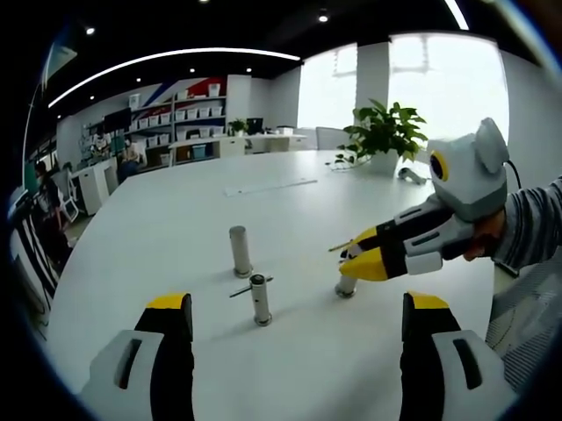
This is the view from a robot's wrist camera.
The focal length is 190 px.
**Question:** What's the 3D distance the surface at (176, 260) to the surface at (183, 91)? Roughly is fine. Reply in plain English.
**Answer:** The distance is about 5.2 m.

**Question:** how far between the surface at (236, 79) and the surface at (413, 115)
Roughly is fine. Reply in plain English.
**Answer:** I get 5.3 m.

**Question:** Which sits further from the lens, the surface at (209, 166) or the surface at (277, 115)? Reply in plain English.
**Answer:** The surface at (277, 115) is farther.

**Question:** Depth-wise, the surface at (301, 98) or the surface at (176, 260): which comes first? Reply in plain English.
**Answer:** That's the surface at (176, 260).

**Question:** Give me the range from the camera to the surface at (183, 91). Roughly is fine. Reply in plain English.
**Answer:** Close to 3.3 m.

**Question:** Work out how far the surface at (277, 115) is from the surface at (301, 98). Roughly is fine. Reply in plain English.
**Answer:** 1.1 m or so.

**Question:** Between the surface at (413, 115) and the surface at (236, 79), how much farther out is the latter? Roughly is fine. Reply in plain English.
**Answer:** I'd say 3.4 m.

